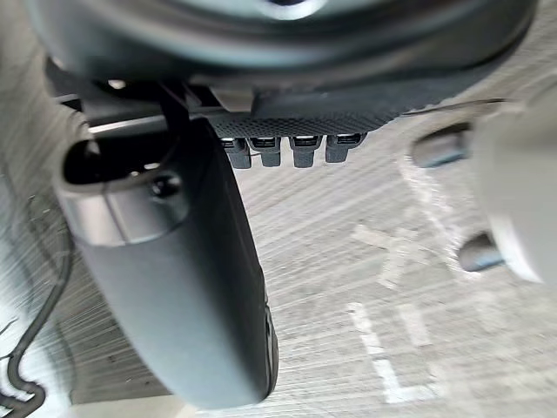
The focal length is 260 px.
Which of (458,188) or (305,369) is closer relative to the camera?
(458,188)

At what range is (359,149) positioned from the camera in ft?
1.940

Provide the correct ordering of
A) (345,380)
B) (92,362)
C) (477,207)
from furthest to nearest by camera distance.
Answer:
(92,362) > (345,380) > (477,207)

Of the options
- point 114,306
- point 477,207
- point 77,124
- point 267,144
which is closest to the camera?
point 114,306

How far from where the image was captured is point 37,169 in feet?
3.665

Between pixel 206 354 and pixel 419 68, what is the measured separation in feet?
0.251

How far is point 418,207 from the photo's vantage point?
575 millimetres

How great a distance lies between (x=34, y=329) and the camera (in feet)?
3.026

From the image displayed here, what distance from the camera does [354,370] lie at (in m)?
0.730

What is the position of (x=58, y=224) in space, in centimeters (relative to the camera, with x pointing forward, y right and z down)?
(113.8, -97.8, 4.4)

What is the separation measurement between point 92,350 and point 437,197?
1603 millimetres

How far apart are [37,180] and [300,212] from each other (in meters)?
1.210

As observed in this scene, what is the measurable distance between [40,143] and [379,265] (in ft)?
4.506

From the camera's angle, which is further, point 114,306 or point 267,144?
point 267,144

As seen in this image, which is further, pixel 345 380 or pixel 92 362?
pixel 92 362

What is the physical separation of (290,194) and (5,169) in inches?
56.90

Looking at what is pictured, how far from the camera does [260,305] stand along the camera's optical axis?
0.078m

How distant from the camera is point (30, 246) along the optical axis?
4.166ft

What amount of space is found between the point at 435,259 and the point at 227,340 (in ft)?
2.081

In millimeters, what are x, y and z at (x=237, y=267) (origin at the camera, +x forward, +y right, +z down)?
(62, -11, 13)

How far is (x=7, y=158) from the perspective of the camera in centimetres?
119.5

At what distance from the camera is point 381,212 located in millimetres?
609

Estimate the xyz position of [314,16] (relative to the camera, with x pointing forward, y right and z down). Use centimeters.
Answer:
(4.2, 0.5, -3.2)
